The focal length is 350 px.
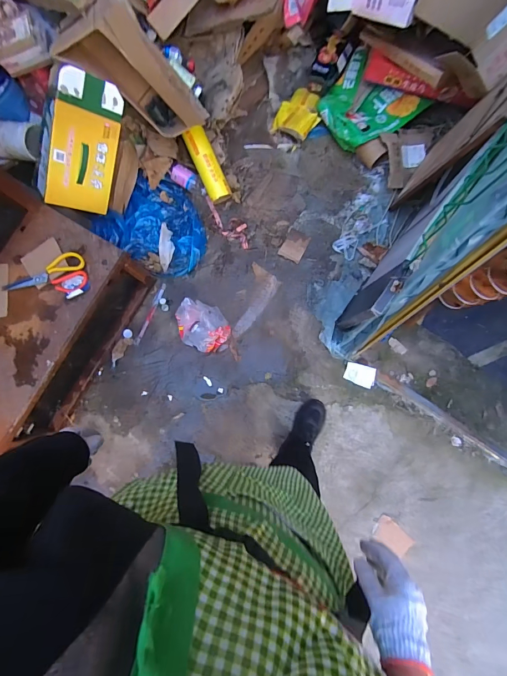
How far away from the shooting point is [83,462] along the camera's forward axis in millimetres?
545

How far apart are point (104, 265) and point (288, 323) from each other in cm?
67.8

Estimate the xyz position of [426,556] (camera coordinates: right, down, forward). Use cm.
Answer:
(61.0, 77.1, 122.6)

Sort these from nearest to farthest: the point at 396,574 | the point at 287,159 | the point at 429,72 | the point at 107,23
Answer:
1. the point at 396,574
2. the point at 107,23
3. the point at 429,72
4. the point at 287,159

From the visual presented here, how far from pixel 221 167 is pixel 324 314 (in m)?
0.70

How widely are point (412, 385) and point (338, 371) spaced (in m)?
0.29

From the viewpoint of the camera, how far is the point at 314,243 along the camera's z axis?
4.536ft

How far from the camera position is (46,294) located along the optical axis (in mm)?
1055

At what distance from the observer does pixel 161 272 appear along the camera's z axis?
1.37m

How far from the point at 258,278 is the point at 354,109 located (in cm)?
76.6

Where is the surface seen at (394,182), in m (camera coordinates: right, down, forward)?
(0.543, -0.599, 1.336)

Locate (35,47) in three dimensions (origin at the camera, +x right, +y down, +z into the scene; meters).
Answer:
(-0.673, -0.898, 1.073)

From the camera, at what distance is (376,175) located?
1383 millimetres

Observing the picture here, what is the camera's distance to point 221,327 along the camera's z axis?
1.23 m

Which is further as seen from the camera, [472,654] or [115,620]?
[472,654]

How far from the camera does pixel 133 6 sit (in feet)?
3.68

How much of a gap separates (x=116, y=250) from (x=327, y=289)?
0.77 m

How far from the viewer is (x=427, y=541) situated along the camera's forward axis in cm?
125.2

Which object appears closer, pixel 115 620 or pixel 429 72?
pixel 115 620

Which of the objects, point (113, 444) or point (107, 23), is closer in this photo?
point (107, 23)

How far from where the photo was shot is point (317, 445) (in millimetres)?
1281

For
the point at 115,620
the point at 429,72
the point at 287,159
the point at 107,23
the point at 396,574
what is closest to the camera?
the point at 115,620

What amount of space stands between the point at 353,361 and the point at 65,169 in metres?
1.13
